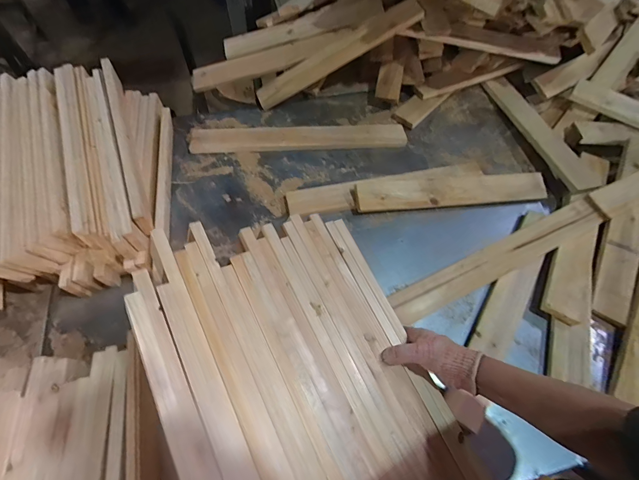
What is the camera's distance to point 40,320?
0.649m

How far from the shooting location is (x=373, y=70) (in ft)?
3.324

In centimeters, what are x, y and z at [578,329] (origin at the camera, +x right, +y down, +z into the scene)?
(54.9, 18.9, 68.0)

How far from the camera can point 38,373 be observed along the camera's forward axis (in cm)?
53.2

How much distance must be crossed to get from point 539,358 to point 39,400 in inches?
35.89

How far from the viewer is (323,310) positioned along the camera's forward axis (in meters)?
0.523

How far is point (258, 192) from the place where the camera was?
82.0 centimetres

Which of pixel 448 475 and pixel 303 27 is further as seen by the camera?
pixel 303 27

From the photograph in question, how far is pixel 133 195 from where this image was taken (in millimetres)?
634

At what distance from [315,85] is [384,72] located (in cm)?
22.2

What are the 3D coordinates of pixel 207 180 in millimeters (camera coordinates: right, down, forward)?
(-291, -154, 830)

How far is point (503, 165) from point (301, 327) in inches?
31.79

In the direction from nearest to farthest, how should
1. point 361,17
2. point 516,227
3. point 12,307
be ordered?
point 12,307
point 516,227
point 361,17

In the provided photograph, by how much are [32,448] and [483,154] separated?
3.850ft

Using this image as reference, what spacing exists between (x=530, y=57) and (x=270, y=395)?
1278 mm

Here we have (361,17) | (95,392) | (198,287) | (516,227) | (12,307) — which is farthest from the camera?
(361,17)

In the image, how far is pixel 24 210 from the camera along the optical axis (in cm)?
60.6

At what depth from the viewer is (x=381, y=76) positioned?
1.007m

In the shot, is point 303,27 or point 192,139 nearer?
point 192,139

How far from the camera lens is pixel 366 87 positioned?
1042 mm

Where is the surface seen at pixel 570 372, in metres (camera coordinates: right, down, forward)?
(0.511, 0.269, 0.652)

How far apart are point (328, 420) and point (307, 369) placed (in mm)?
72

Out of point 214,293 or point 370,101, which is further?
point 370,101
